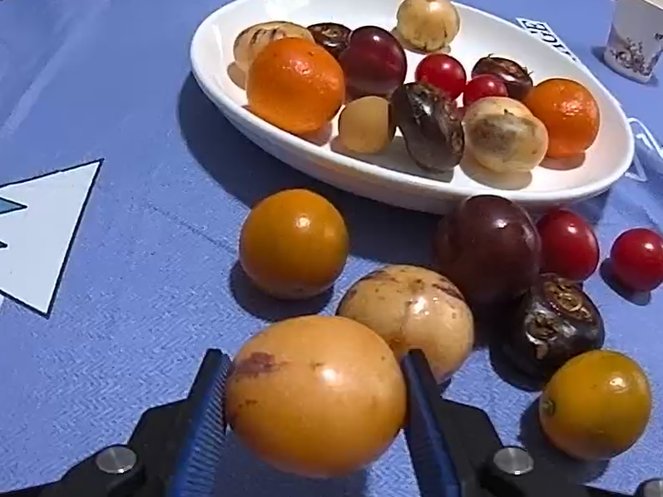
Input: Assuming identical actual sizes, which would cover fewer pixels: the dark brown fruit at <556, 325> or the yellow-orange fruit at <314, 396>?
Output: the dark brown fruit
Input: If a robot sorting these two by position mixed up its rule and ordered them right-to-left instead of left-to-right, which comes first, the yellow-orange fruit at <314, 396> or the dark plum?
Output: the dark plum
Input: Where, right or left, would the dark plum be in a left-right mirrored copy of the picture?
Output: left
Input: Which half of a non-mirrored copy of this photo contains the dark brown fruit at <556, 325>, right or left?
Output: right
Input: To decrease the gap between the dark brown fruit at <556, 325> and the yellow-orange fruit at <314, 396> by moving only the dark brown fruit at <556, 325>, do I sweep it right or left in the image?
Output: left
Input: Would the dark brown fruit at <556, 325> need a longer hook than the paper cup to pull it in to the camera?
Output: no
